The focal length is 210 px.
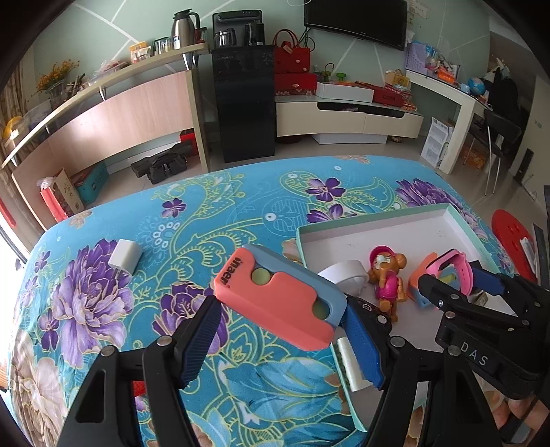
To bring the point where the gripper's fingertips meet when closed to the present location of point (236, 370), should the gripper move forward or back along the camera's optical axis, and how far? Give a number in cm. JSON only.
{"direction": "forward", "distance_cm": 4.1}

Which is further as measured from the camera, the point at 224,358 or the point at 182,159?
the point at 182,159

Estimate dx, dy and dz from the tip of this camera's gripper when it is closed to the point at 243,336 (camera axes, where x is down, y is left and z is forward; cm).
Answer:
(6.0, 3.5, 6.4)

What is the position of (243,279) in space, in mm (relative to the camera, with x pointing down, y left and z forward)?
(19, 18, 105)

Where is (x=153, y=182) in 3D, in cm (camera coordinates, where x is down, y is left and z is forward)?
(-35.1, 73.2, 103.8)

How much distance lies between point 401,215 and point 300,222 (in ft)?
0.501

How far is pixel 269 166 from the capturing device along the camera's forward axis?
0.371 m

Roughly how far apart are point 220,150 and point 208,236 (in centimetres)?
124.0

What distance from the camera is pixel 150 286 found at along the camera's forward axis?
22.3 cm

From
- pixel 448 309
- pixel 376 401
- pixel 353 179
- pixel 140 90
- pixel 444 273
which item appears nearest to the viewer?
pixel 448 309

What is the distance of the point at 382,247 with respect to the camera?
0.218 meters

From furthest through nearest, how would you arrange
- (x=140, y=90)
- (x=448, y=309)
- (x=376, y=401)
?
(x=140, y=90) > (x=376, y=401) > (x=448, y=309)

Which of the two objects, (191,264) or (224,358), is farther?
(191,264)

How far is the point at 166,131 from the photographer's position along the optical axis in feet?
3.510

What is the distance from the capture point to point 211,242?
26.6 centimetres

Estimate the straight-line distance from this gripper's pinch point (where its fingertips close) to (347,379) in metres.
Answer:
0.097

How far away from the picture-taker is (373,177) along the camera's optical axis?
35.4cm

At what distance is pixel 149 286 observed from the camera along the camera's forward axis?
223mm

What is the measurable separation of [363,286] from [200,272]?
0.189 meters

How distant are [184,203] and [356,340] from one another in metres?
0.310

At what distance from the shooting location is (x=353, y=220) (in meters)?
0.260

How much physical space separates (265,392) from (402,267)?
188mm

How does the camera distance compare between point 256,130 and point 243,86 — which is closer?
point 243,86

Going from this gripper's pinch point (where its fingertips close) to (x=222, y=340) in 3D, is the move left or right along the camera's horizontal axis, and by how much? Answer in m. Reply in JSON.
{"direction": "left", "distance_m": 0.057}

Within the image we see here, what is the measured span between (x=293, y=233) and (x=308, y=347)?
0.190 meters

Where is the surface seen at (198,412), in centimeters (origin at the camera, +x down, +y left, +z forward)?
(15.9, 7.5, 13.9)

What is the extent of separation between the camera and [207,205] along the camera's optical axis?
0.305 meters
